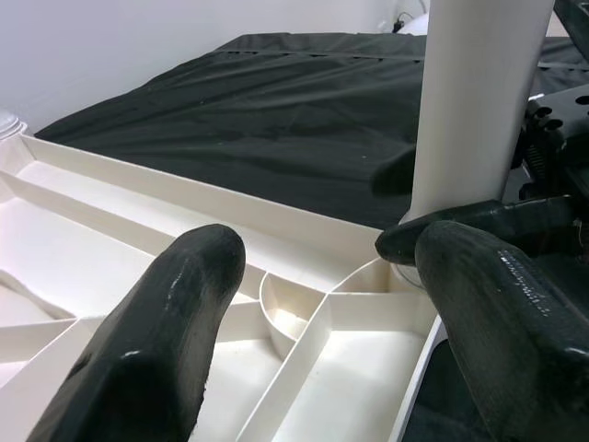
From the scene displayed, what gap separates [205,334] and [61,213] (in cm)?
30.8

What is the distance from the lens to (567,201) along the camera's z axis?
136 mm

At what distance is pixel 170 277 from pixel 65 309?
20.4 cm

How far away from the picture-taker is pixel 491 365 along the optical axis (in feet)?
0.22

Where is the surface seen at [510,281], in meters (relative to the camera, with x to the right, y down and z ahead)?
(0.038, 0.011, 0.066)

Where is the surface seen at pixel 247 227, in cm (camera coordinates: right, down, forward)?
(-3.7, 0.8, 26.5)

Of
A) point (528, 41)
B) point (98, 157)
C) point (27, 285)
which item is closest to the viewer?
point (528, 41)

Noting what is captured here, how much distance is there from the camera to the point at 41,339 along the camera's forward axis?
0.645ft

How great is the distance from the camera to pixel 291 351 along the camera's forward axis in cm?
16.9

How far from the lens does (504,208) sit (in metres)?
0.14

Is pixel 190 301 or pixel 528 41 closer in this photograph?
pixel 190 301

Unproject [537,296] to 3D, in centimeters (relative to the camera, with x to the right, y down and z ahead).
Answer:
(4.0, 1.3, 6.3)

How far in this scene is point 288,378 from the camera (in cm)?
16.4

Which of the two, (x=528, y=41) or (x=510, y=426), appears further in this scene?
(x=528, y=41)

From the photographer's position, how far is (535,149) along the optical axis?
15.0 centimetres

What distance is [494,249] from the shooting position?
75mm

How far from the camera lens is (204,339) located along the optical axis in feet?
0.23

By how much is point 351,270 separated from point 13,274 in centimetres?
22.7

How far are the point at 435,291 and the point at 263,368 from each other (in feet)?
0.37

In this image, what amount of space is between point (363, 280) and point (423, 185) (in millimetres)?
66

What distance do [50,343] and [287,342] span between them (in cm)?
11.7

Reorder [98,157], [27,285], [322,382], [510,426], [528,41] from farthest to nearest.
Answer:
[98,157], [27,285], [322,382], [528,41], [510,426]

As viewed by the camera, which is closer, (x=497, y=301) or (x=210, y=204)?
(x=497, y=301)
